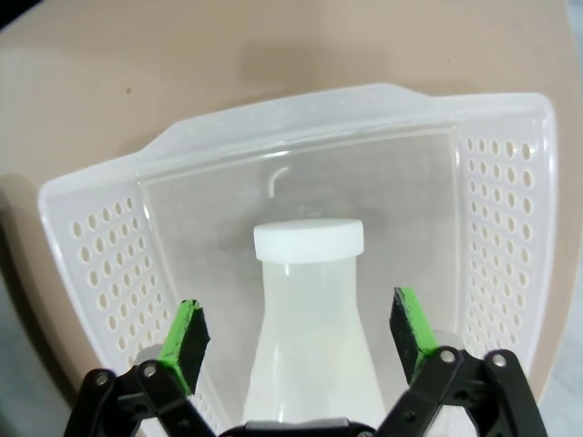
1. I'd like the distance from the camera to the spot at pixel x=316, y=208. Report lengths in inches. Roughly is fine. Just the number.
7
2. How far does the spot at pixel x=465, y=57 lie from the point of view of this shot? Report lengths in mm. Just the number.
159
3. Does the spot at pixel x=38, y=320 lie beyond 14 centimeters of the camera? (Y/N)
Y
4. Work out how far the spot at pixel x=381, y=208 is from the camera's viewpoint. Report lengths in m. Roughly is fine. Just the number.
0.19
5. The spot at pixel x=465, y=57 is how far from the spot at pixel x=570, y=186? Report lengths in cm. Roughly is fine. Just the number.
12
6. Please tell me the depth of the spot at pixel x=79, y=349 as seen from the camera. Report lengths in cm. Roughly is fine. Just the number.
22
